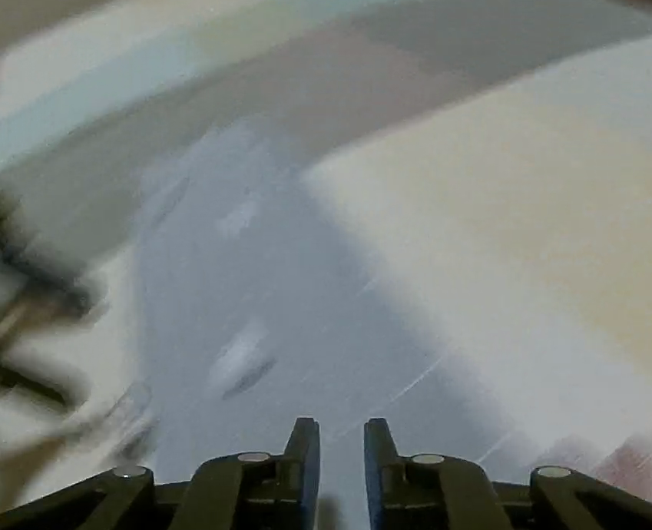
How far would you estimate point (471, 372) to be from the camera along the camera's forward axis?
0.215m

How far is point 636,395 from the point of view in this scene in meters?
0.191

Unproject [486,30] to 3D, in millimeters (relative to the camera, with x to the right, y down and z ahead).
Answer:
(144, -217, 477)

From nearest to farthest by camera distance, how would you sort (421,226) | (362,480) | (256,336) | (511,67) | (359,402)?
(362,480) < (359,402) < (256,336) < (421,226) < (511,67)

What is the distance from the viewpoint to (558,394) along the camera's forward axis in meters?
0.199

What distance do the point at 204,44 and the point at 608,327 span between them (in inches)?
19.43

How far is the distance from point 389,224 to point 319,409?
0.112m

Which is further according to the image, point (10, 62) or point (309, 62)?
point (10, 62)

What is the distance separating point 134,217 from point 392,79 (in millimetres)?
216

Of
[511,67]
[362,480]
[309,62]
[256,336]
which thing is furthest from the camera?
[309,62]

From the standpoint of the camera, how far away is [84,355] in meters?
0.252

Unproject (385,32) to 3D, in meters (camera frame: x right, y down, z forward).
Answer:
(0.054, -0.217, 0.499)

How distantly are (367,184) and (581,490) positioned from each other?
250 millimetres

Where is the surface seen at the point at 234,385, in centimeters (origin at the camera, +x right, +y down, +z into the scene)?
(-3.8, 4.9, 22.8)

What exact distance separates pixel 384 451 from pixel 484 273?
0.507 ft

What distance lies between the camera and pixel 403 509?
0.293ft

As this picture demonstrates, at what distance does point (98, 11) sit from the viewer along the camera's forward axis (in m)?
0.858

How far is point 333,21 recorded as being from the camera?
550 millimetres

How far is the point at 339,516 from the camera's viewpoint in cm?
17.5

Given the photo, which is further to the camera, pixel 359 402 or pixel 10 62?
pixel 10 62

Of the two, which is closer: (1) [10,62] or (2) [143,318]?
(2) [143,318]

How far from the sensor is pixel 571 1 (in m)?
0.526

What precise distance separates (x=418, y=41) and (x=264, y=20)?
20.4cm
